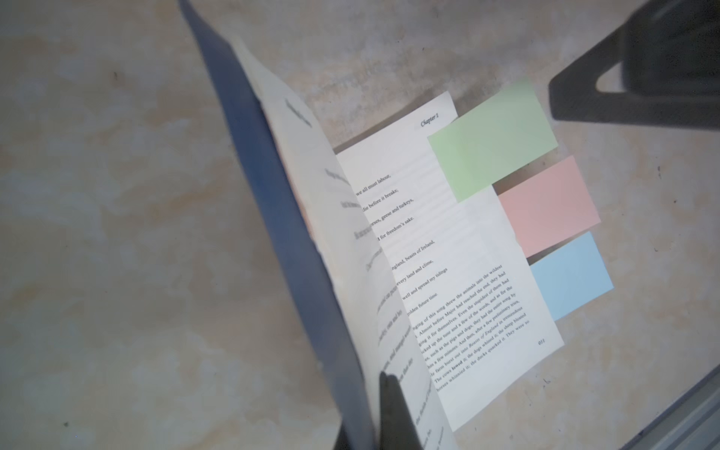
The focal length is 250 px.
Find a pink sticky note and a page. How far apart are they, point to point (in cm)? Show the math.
Pink sticky note: at (548, 207), depth ≈ 20.4 cm
Page: at (481, 321), depth ≈ 19.2 cm
Gap across the image ≈ 10.2 cm
Depth gap = 20.4 - 19.2 = 1.2 cm
Distance = sqrt(gap across the image^2 + depth gap^2) = sqrt(10.2^2 + 1.2^2) = 10.3 cm
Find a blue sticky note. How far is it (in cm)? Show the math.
Pixel: (571, 275)
Edge pixels: (557, 250), (586, 302)
Apparent size = sqrt((586 - 557)^2 + (302 - 250)^2) = 60 px
Physical size ≈ 5.2 cm
Distance = focal length * physical size / apparent size = 250 * 5.2 / 60 = 21.7 cm
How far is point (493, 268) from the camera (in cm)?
19.5
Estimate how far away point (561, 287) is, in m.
0.208
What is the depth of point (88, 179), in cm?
14.8
